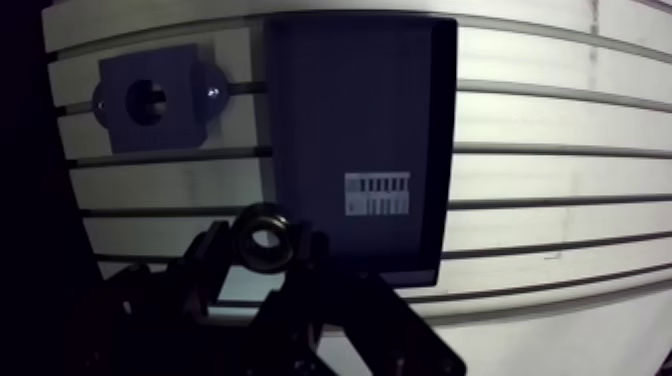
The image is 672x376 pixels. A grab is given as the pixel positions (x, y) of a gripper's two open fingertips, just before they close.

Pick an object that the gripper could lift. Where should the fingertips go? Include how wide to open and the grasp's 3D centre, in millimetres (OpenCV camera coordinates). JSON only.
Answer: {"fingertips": [[163, 37], [175, 151]], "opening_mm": 90, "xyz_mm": [-123, -77, 263]}

